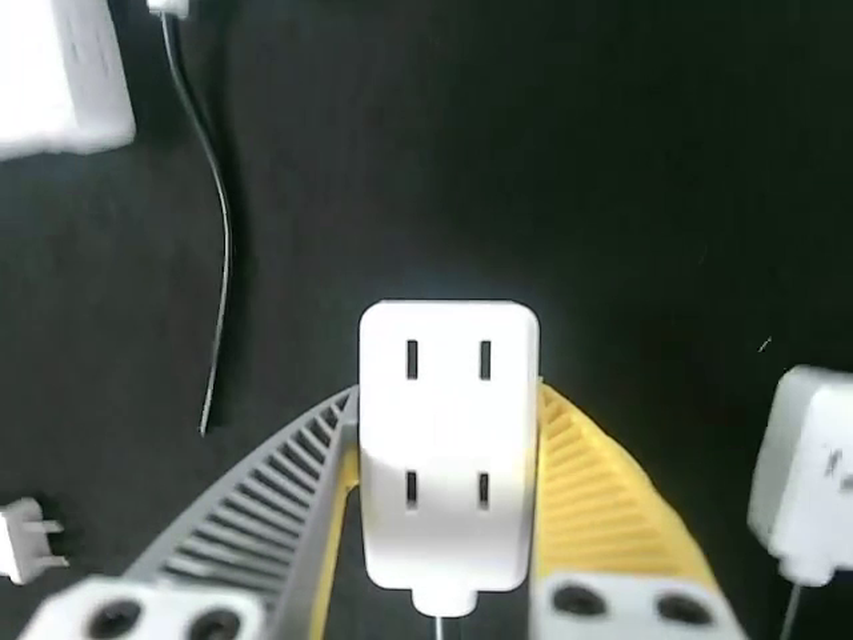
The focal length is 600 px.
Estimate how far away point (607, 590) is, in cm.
7.7
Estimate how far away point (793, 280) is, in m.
0.17
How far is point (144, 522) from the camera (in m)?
0.20
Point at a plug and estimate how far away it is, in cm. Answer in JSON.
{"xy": [27, 539], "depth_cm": 19.5}
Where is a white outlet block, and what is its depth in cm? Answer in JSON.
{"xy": [448, 452], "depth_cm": 11.1}
